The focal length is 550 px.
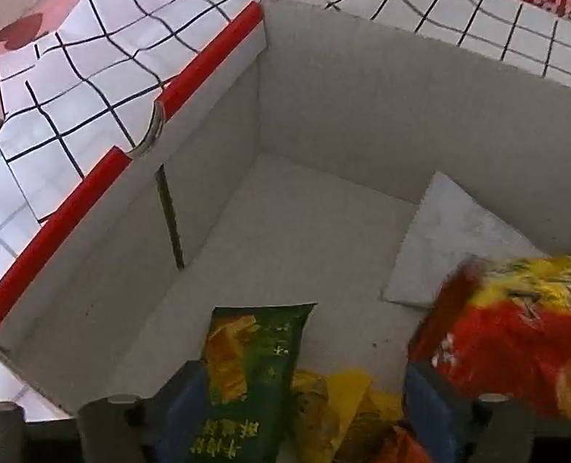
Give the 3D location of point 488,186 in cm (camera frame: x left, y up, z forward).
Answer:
(-11.0, 2.5, 28.4)

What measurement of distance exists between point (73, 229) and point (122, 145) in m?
0.148

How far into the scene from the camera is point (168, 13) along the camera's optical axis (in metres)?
0.397

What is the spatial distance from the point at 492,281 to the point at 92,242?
0.153m

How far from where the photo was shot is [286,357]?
0.229 meters

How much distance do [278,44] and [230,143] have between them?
0.059 metres

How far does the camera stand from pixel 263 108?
311mm

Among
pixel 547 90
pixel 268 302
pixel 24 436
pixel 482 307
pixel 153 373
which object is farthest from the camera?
pixel 268 302

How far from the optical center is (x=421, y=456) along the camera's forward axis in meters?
0.196

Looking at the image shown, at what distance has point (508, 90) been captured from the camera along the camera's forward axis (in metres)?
0.241

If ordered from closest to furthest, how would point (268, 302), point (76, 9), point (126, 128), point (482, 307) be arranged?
point (482, 307)
point (268, 302)
point (126, 128)
point (76, 9)

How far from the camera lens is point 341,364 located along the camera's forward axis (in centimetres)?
26.0

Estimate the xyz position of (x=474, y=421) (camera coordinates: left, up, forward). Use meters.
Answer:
(-0.036, -0.036, 0.096)

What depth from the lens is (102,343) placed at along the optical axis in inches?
9.09

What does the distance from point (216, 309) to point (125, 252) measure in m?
0.064

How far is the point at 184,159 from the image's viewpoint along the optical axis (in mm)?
244

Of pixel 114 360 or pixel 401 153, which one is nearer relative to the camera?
pixel 114 360

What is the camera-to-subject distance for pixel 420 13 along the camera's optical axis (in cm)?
44.0

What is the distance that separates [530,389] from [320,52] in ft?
0.623

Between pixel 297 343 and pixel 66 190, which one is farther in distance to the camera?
pixel 66 190

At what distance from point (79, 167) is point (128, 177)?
0.124m

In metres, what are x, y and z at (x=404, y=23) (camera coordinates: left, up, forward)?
(-0.100, 0.178, 0.435)

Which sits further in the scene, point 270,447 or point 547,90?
point 547,90
